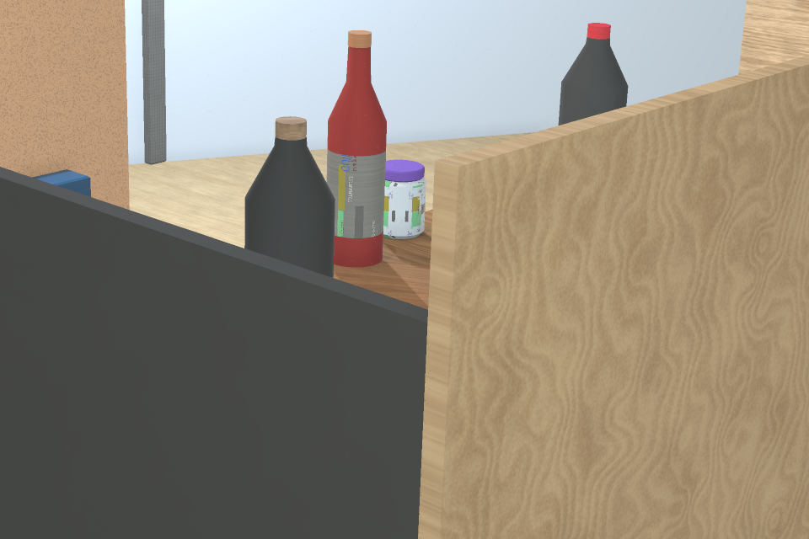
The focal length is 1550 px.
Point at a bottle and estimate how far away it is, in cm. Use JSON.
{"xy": [357, 161], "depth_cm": 197.5}
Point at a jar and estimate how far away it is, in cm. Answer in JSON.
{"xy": [404, 199], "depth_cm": 212.5}
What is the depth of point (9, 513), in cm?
147.0
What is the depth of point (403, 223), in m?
2.137
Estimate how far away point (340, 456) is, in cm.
114.9
